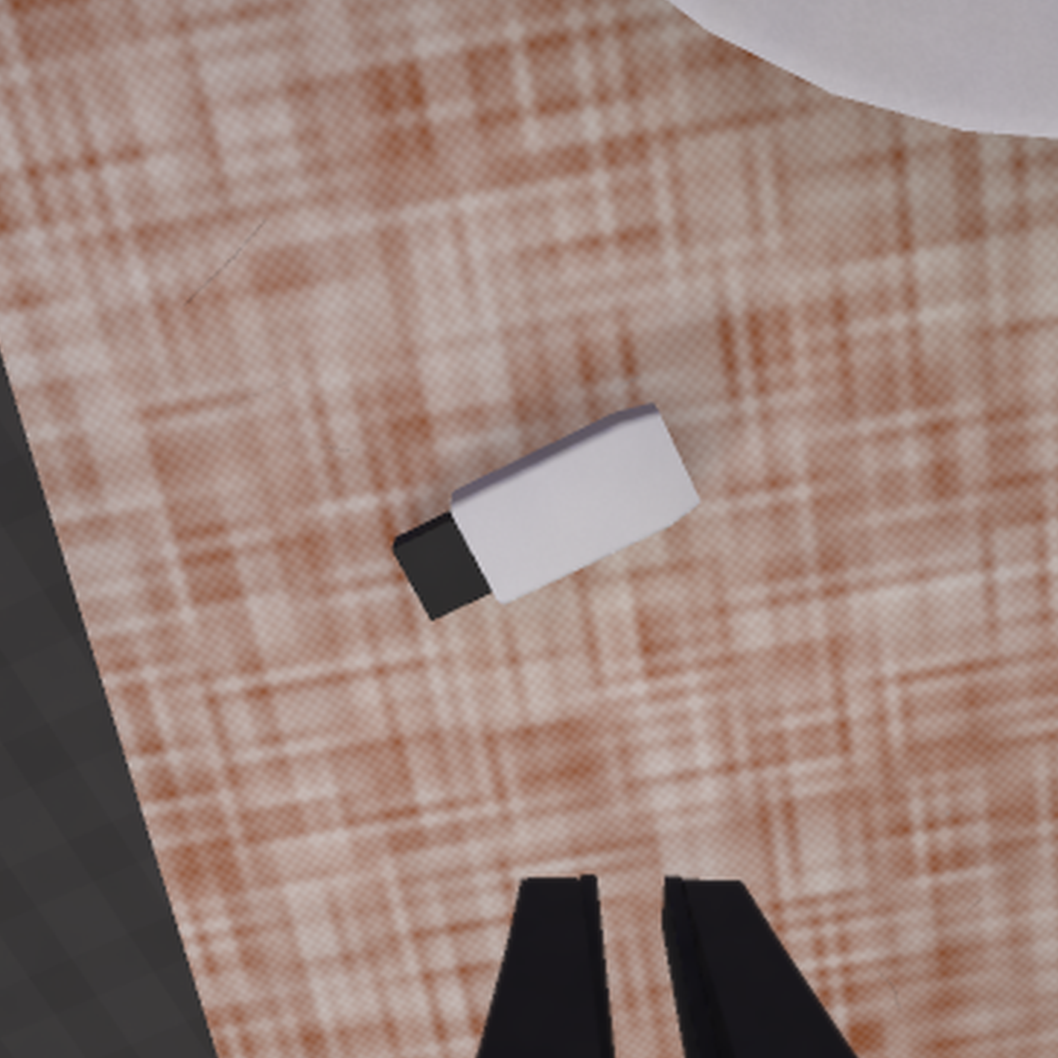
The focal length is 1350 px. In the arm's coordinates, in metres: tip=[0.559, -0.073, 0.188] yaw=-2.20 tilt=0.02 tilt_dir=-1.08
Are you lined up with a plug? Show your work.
Plug: pixel (549, 514)
Spot straight below the gripper: (568, 530)
Gap right in the image: about -0.003 m
Gap up in the image: about 0.003 m
Image right, in the arm's axes = (cos(yaw), sin(yaw)) = (cos(-2.20), sin(-2.20)) = (-0.589, -0.808)
Image up, in the arm's axes = (-sin(yaw), cos(yaw)) = (0.808, -0.589)
Move = gap right * image right + gap up * image up = -0.003 * (-0.589, -0.808) + 0.003 * (0.808, -0.589) = (0.004, 0.001) m
Target = tip + move = (0.559, -0.073) + (0.004, 0.001) = (0.563, -0.072) m
Distance to move = sqrt(0.004^2 + 0.001^2) = 0.004 m
Lined up (within 0.02 m)? 0.004 < 0.02, so yes
